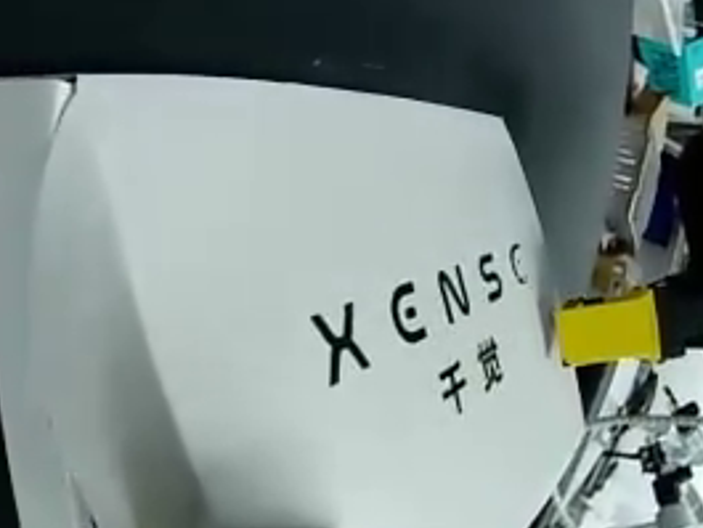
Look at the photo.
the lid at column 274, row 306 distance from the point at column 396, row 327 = 2 inches
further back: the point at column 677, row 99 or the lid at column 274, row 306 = the point at column 677, row 99
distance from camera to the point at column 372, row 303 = 6 inches
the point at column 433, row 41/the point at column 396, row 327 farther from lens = the point at column 433, row 41
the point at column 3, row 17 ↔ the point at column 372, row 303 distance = 5 inches
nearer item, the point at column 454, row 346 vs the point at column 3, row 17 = the point at column 3, row 17
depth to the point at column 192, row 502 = 4 inches
